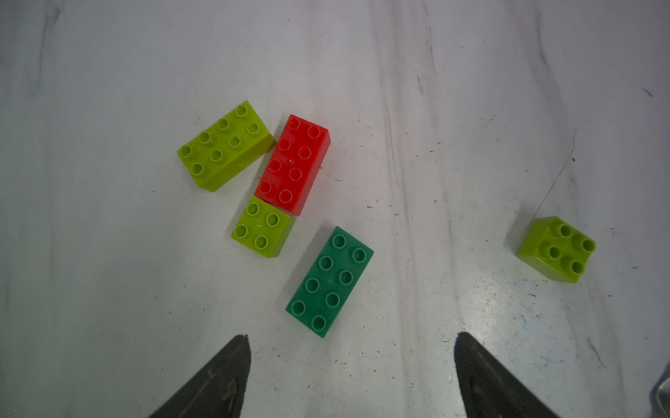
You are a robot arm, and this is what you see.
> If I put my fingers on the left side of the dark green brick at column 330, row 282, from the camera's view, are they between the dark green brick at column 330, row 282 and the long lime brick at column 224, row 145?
Yes.
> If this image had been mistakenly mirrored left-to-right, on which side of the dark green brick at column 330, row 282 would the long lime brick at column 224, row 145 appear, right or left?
Right.
